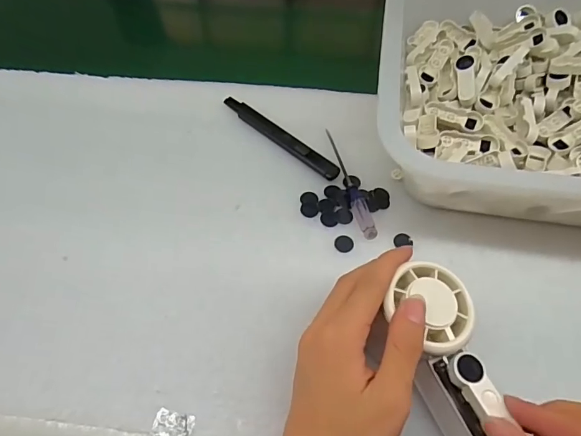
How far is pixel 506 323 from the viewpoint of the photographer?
1.024 ft

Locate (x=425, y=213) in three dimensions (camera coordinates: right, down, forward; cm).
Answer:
(11.4, -0.4, 36.5)

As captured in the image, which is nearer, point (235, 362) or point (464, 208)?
point (235, 362)

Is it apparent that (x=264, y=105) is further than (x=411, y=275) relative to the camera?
Yes

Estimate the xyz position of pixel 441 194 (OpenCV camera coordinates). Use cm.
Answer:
(11.8, -1.8, 33.8)

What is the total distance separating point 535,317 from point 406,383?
0.153 meters

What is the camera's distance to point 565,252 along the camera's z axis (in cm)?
34.4

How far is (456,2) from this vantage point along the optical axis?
45.4 centimetres

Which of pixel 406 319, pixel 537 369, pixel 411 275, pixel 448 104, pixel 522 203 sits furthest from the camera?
pixel 448 104

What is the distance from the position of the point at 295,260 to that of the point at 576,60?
0.307 meters

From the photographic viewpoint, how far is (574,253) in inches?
13.54

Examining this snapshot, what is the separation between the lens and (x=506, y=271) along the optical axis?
0.334 m

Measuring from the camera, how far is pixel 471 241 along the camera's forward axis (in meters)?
0.349

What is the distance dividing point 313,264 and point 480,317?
0.421 feet

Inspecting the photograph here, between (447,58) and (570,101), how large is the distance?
0.111m

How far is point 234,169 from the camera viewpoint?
15.13 inches

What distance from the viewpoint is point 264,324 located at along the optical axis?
1.027 feet

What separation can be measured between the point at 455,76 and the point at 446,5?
0.120 metres

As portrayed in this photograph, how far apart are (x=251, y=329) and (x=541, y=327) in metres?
0.208

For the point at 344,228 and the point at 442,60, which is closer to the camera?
the point at 344,228

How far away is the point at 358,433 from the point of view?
0.215 meters

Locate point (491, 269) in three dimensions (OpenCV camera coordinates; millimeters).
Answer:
(156, 40, 335)

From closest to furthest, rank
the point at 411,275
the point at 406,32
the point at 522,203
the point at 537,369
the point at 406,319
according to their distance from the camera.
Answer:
1. the point at 406,319
2. the point at 411,275
3. the point at 537,369
4. the point at 522,203
5. the point at 406,32
